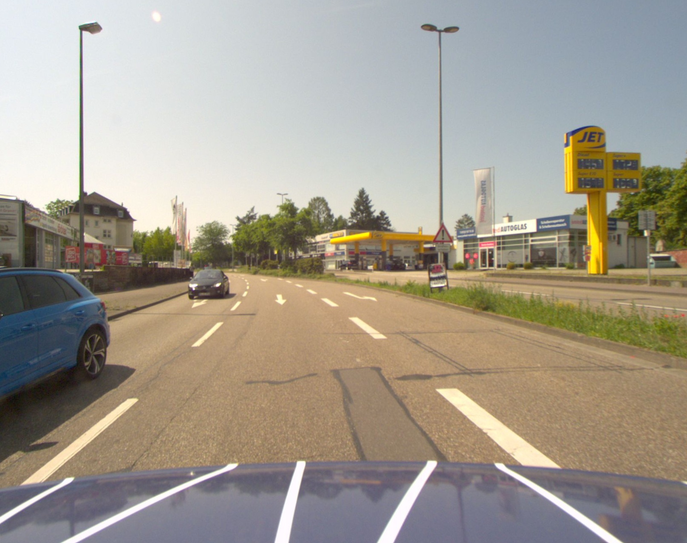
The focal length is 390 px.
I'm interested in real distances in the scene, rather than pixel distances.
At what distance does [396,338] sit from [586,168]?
62.6 feet

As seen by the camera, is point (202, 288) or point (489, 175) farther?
point (489, 175)

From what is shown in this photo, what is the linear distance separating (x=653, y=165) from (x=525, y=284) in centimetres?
6704

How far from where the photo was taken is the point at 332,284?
92.5 feet

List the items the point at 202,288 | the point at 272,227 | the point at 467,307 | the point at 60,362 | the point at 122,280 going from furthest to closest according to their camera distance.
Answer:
the point at 272,227 → the point at 122,280 → the point at 202,288 → the point at 467,307 → the point at 60,362

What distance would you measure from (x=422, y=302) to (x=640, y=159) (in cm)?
1657

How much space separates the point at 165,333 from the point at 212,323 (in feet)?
5.49

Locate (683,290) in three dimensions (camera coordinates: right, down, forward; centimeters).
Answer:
(1367, 75, 1745)

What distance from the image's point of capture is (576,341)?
754 cm

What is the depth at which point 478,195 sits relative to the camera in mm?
29872

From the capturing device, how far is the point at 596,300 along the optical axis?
15.0 metres

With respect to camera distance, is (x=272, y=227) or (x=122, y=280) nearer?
(x=122, y=280)

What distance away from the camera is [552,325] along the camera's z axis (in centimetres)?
875

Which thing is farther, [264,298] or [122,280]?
[122,280]

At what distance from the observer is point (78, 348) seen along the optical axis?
475cm

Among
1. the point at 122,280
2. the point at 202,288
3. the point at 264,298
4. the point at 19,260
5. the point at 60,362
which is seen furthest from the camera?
the point at 19,260

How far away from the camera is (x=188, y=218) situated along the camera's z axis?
138ft

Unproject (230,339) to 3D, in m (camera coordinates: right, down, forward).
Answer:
(-2.59, 1.54, 8.52)

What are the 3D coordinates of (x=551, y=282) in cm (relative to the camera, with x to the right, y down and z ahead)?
(1177, 60, 2383)

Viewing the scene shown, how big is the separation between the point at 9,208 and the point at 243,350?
107 ft

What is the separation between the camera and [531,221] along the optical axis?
3811 centimetres

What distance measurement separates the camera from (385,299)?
1699cm

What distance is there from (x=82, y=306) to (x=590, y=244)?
24665 millimetres
